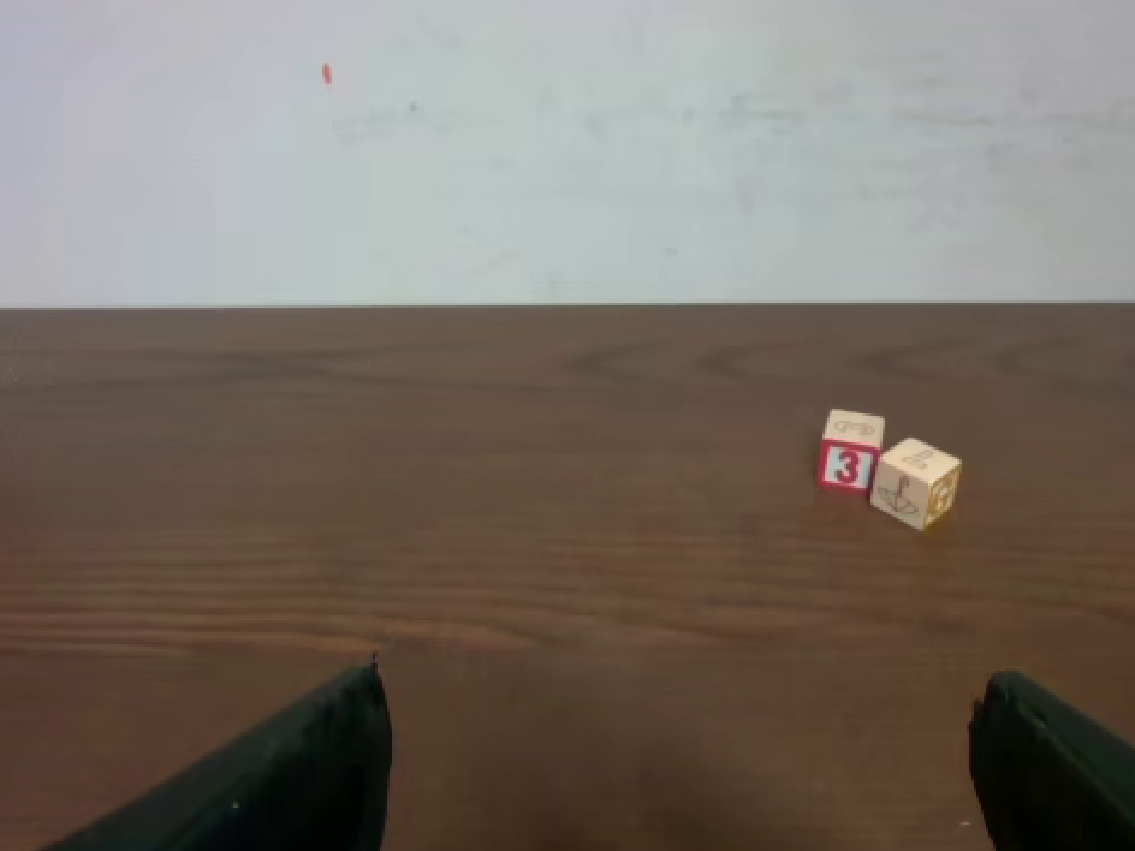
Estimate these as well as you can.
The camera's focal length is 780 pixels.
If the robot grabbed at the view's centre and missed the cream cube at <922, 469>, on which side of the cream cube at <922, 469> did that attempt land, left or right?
Left.
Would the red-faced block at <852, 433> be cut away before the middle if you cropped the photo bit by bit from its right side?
Yes.
